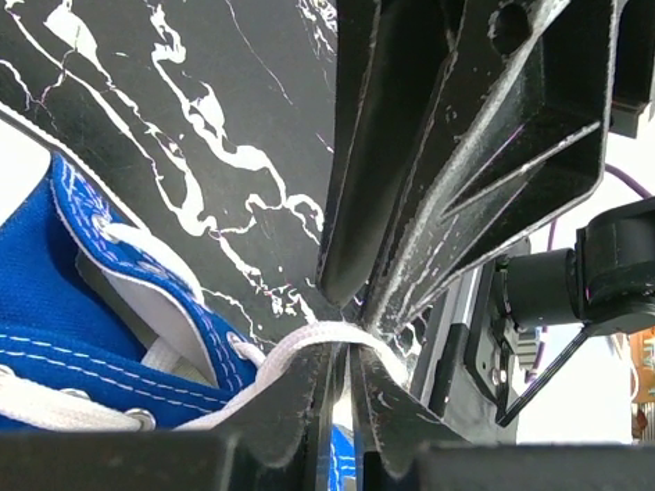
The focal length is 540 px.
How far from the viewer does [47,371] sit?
0.394 feet

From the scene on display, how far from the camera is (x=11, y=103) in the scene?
0.177m

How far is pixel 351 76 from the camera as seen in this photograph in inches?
5.52

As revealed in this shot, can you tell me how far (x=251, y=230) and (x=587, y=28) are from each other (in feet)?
0.548

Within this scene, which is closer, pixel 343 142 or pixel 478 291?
pixel 343 142

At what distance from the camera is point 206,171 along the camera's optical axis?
0.773 ft

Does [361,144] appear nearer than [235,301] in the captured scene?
Yes

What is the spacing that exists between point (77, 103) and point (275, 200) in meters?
0.099

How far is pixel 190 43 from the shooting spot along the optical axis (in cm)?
24.3

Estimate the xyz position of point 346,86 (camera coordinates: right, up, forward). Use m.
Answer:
(0.005, 0.041, 0.142)

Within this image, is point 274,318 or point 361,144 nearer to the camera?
point 361,144

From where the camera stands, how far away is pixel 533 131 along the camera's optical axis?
0.135 m

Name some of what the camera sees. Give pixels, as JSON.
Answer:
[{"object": "white lace", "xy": [287, 347]}]

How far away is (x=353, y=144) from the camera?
142 mm

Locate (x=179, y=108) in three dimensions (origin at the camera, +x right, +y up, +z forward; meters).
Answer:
(-0.061, 0.056, 0.231)

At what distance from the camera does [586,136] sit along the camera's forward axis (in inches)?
5.42

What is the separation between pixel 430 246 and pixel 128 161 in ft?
0.421

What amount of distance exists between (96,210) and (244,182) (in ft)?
0.342
